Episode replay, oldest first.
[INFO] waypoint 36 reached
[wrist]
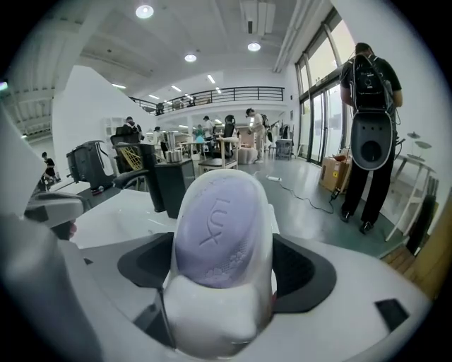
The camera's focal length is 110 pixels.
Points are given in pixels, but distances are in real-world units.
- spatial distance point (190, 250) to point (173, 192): 6.2 in.
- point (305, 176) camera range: 75.0 in.
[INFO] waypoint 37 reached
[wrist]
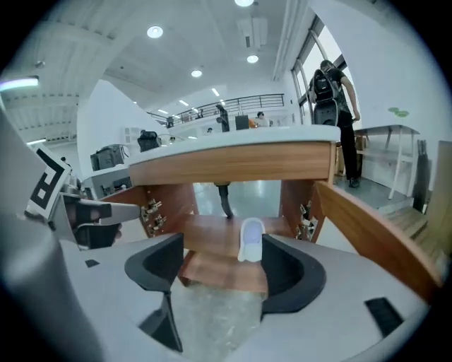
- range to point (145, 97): 190.1 in.
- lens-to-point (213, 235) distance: 17.3 in.
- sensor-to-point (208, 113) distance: 224.3 in.
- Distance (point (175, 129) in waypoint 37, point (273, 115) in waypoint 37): 232.0 in.
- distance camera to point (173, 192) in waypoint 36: 7.9 in.
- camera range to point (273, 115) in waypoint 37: 190.8 in.
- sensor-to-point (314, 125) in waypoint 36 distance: 109.7 in.
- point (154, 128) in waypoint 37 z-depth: 149.1 in.
